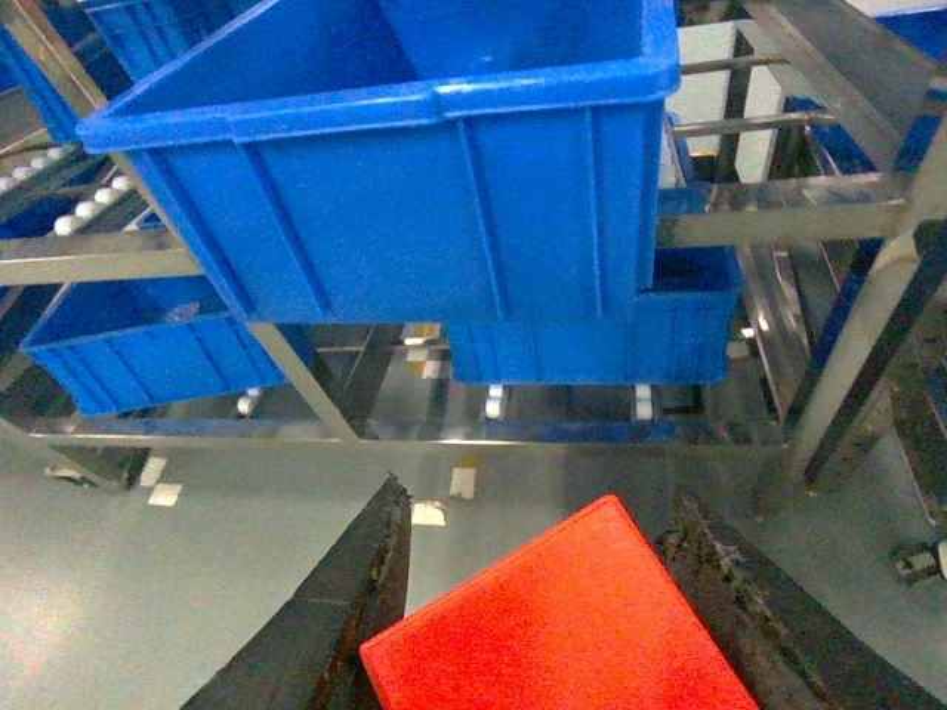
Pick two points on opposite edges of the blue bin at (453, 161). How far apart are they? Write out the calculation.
True span ≈ 32.2 cm
Opposite edges: (132, 161), (659, 161)
Span in pixels = 659 − 132 = 527 px
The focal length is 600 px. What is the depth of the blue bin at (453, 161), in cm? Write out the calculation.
Depth = focal length × true span ÷ span in pixels = 600 × 32.2 ÷ 527 = 36.7 cm
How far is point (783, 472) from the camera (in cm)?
86.5
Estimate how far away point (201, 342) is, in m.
0.943
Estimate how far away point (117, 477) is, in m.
1.241
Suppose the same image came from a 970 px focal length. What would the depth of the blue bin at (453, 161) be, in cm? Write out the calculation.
Depth = focal length × true span ÷ span in pixels = 970 × 32.2 ÷ 527 = 59.3 cm
